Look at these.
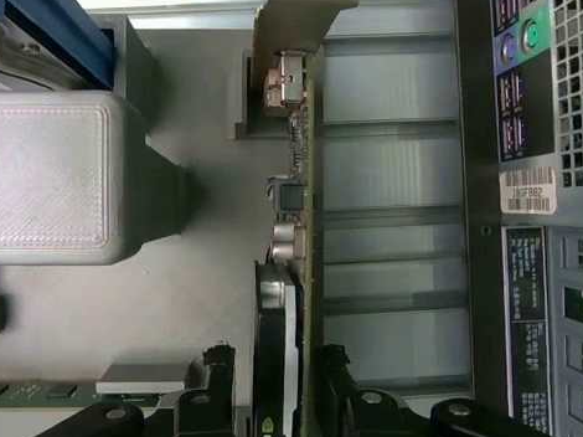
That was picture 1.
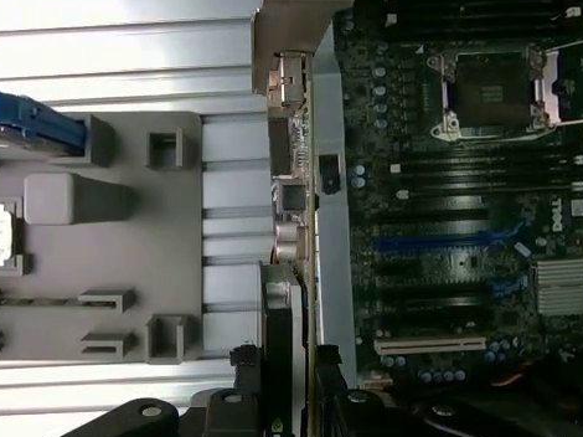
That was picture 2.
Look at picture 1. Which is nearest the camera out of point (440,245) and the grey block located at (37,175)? I'd say the grey block located at (37,175).
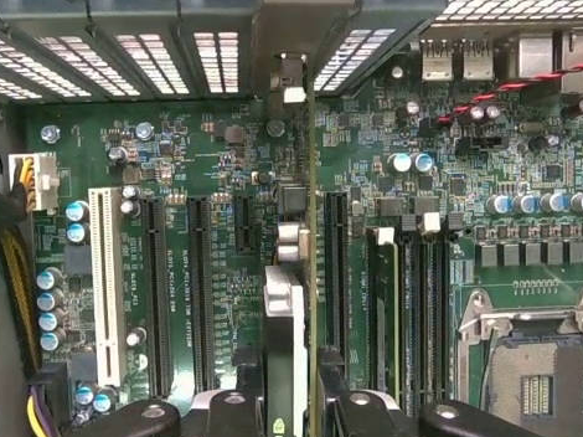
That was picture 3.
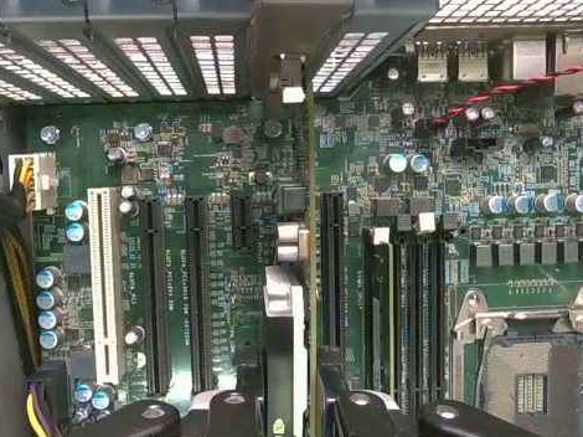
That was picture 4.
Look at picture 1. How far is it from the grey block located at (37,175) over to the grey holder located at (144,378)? Somewhere around 14.4 cm.
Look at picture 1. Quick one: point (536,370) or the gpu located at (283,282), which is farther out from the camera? The more distant is point (536,370).
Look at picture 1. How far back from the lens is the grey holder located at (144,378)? 19.8 cm or so.
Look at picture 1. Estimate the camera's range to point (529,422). I'd estimate 21.8 cm.
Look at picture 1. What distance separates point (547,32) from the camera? Around 17.7 cm.
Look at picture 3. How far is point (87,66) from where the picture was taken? Depth: 15.1 cm.
